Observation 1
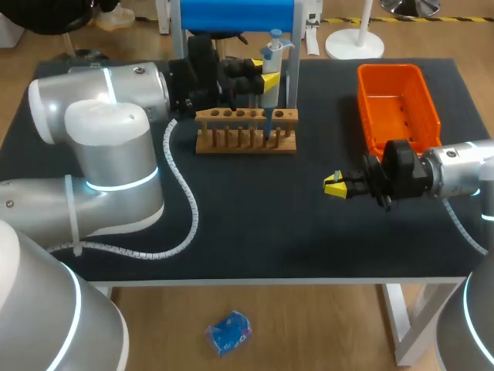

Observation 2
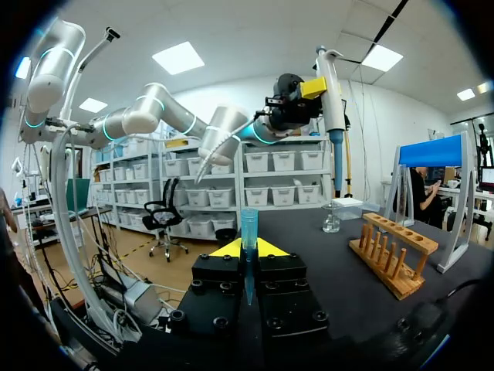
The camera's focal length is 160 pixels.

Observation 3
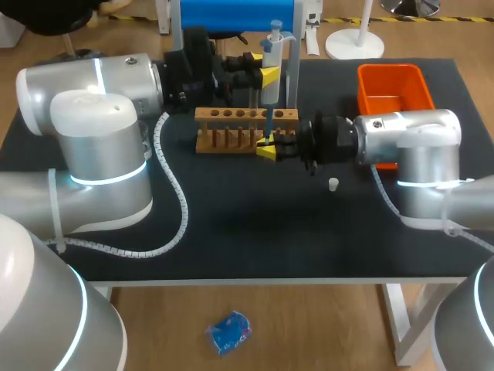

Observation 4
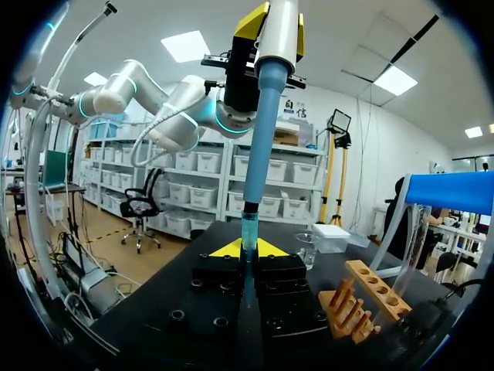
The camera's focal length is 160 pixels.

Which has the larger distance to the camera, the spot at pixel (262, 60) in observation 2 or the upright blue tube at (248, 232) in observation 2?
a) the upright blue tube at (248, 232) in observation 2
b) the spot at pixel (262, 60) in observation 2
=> b) the spot at pixel (262, 60) in observation 2
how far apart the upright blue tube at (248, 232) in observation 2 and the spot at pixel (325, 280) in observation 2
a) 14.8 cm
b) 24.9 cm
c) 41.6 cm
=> b) 24.9 cm
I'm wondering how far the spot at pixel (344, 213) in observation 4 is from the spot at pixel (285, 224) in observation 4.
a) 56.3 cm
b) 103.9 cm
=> b) 103.9 cm
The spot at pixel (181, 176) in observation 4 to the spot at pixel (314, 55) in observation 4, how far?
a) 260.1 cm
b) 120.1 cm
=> a) 260.1 cm
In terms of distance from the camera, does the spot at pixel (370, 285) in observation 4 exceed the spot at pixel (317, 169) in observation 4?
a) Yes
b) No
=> b) No
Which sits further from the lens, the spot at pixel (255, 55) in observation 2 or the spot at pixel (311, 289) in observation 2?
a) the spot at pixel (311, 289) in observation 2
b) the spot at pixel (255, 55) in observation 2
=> b) the spot at pixel (255, 55) in observation 2
